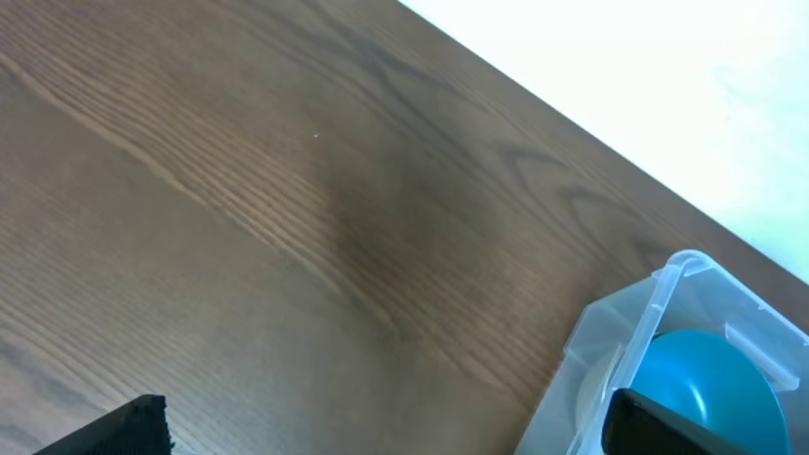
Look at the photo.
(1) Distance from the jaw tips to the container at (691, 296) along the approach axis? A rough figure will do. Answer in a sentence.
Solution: Only counting the approach direction, the container at (691, 296) is forward of the fingertip plane by 28cm.
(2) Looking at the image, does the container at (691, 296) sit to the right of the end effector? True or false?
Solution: true
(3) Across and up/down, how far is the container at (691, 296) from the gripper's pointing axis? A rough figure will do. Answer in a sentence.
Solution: Aligning the claw with the container at (691, 296) in the gripper's frame takes 28cm right and 14cm down.
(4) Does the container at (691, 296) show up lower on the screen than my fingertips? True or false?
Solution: False.
